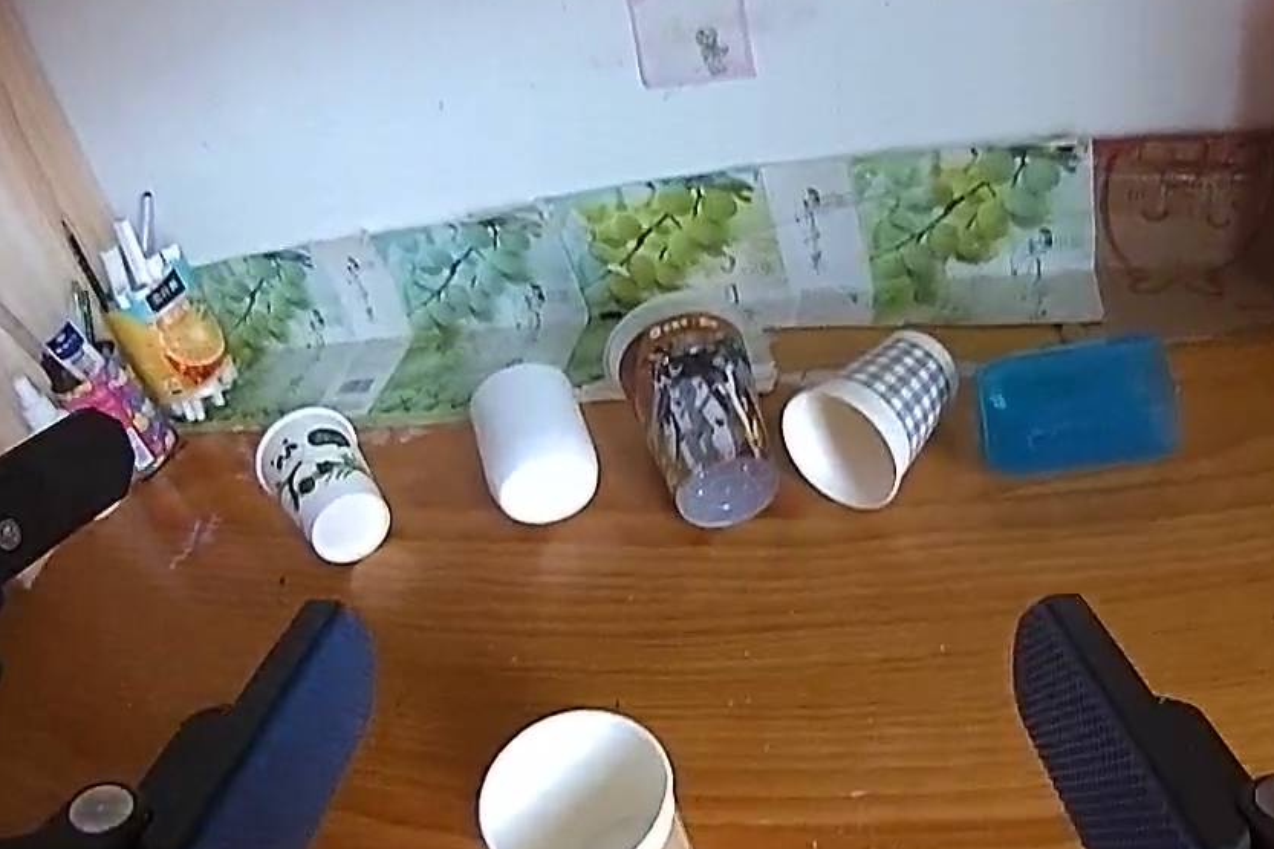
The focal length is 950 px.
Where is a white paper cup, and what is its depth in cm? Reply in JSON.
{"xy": [314, 470], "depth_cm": 54.2}
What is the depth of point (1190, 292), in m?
0.562
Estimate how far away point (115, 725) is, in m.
0.477
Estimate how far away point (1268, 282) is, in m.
0.550
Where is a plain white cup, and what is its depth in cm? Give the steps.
Position in the image: (526, 415)
Edge pixels: (483, 461), (586, 426)
Span in pixels = √((586 − 483)² + (461 − 426)²) = 109 px
Actual span ≈ 6.3 cm
Depth = focal length × actual span ÷ span in pixels = 950 × 6.3 ÷ 109 = 54.9 cm
